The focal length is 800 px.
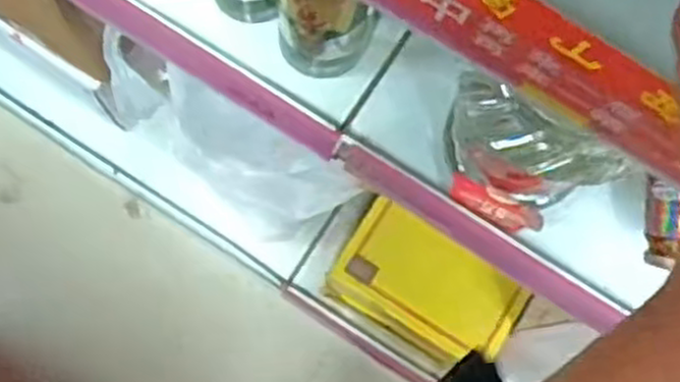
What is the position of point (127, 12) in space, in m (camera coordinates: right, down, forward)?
(-0.158, -0.133, 0.590)

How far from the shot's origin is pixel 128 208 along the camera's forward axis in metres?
1.17

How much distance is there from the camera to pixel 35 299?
1.11 metres

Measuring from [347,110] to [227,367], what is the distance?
74.4cm

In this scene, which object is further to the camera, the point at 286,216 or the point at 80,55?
the point at 286,216

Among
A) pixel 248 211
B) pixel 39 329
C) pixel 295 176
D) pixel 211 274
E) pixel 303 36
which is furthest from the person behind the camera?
pixel 211 274

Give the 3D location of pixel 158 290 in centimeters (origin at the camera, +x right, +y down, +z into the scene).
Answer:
(-27.4, 15.1, 119.6)

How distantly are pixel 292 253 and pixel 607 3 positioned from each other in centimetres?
80.3

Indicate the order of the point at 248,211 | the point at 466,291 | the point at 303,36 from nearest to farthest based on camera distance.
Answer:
1. the point at 303,36
2. the point at 466,291
3. the point at 248,211

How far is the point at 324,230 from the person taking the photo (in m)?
1.06

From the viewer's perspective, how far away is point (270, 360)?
123.5 cm

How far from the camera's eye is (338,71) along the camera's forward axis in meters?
0.60

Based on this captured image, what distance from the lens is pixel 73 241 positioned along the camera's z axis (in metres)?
1.15

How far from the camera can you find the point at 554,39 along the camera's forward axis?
0.28 metres

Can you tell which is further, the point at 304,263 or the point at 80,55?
the point at 304,263

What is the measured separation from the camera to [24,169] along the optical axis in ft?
3.78

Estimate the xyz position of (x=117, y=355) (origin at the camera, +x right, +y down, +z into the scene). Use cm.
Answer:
(-32.9, 24.2, 116.8)

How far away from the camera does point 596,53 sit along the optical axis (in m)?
0.27

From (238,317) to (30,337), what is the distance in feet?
1.02

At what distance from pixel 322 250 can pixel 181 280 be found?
0.27 m

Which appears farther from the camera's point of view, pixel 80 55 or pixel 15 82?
pixel 15 82

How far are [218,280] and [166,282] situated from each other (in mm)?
81

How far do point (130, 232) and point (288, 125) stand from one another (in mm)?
646
